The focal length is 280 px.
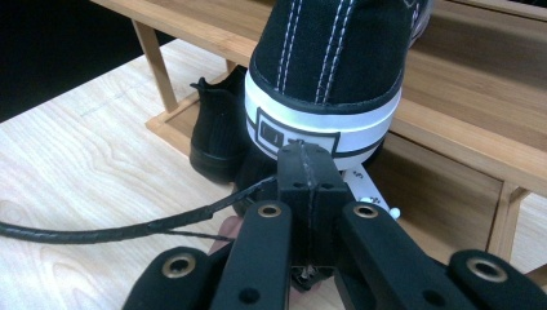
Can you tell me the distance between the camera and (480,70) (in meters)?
0.192

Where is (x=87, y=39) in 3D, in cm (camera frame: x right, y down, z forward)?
(-43.3, -26.8, 64.7)

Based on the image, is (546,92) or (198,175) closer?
(546,92)

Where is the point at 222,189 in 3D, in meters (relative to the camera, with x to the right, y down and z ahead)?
(-0.062, 0.043, 0.347)

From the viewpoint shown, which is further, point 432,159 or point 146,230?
point 432,159

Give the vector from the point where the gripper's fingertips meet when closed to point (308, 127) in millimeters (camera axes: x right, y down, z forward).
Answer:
(9, -20, 26)

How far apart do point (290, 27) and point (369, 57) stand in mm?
38

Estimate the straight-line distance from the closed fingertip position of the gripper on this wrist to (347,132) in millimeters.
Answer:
42

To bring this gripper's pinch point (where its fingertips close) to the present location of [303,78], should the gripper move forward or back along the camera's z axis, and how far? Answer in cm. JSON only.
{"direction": "forward", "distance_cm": 2.1}

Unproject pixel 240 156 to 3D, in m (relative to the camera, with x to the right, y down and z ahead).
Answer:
(-0.036, 0.003, 0.313)

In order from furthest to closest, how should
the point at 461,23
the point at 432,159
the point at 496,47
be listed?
the point at 432,159 > the point at 461,23 > the point at 496,47

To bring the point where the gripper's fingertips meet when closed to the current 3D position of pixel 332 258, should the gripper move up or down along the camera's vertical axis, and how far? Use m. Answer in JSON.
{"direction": "down", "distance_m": 0.024}

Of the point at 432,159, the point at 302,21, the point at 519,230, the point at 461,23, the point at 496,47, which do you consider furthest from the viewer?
the point at 432,159

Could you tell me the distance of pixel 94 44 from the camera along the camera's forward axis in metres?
0.648

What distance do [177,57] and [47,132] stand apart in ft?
0.844

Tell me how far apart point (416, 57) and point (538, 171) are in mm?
110

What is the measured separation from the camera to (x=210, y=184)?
353 millimetres

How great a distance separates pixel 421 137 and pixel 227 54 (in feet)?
0.461

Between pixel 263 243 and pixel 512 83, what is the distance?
209mm

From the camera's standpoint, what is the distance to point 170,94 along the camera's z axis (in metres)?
0.413

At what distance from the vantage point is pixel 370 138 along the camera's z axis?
0.143 m

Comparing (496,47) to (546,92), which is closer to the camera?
(546,92)

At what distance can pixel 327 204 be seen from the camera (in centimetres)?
8.0

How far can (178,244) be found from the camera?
308 millimetres

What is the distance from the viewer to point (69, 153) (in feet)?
1.263

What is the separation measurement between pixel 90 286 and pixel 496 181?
0.476 metres

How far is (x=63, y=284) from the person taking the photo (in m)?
0.273
